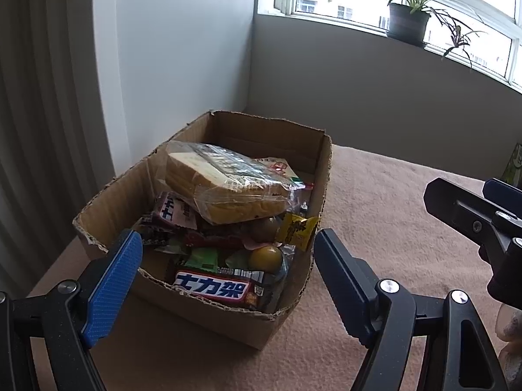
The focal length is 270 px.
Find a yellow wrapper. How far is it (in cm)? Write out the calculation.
Location: (299, 230)
Edges: (291, 245), (301, 215)
Size in the image = √((301 - 291)² + (245 - 215)²) = 32 px
True size ≈ 2.6 cm
Depth = focal length · true size / size in the image = 270 · 2.6 / 32 = 21.9 cm
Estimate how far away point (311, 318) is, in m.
0.18
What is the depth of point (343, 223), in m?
0.27
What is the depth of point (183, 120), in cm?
46.4
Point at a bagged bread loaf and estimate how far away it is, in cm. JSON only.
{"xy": [224, 187], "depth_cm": 19.0}
